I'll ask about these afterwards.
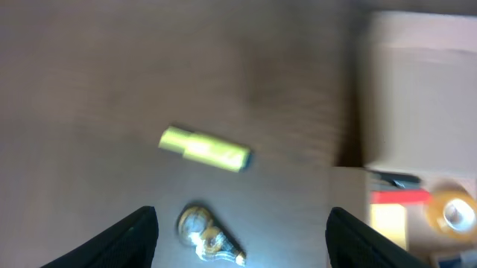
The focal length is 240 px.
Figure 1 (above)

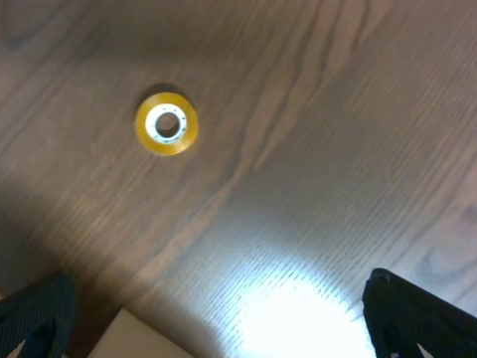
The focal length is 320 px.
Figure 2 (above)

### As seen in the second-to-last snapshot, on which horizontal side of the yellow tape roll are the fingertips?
left

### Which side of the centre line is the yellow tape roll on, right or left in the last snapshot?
left

